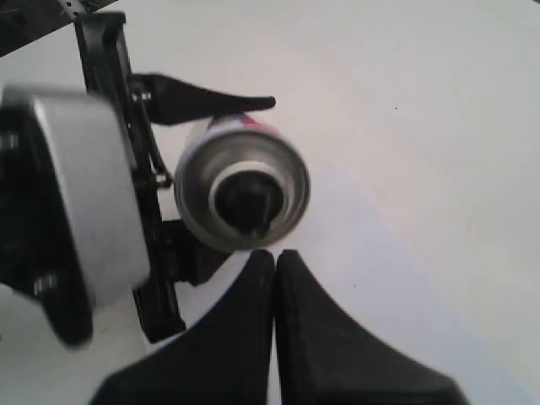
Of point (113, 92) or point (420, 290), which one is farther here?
point (420, 290)

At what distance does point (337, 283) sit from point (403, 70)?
0.862 feet

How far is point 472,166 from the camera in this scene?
36.9cm

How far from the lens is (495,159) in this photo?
36.7cm

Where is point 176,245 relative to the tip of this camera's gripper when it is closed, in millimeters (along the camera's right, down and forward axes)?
(-52, 0, 108)

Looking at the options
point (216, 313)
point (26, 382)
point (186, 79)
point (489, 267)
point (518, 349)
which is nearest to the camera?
point (216, 313)

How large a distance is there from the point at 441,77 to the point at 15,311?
49.1cm

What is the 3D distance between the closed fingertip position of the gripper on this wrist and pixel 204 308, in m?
0.247

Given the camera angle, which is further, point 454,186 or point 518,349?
point 454,186

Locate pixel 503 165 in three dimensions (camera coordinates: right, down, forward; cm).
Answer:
(20.2, -1.7, 36.1)

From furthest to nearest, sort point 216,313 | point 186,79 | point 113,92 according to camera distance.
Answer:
point 186,79 → point 113,92 → point 216,313

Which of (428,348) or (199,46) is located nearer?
(428,348)

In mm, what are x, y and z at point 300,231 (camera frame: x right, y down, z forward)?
(29, 41, 371)

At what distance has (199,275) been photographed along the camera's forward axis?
0.760 feet

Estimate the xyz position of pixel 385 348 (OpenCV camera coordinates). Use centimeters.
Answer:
(1.9, 2.7, 6.8)

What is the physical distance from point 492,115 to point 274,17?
0.338 metres

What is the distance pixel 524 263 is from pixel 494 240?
26 mm

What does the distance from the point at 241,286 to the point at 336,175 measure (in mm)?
315

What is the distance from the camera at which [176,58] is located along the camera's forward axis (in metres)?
0.603

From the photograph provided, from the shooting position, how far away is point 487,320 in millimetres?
292

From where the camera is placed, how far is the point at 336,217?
371 millimetres

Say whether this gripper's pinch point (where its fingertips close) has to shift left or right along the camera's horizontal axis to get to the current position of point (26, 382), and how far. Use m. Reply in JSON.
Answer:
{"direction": "left", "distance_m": 0.208}

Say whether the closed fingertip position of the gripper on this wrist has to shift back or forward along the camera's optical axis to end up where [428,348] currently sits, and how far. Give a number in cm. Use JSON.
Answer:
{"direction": "forward", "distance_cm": 16.8}

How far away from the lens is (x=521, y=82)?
0.410 meters

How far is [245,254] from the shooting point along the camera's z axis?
371mm

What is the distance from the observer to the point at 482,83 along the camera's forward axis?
0.423m

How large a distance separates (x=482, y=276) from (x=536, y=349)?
5.7cm
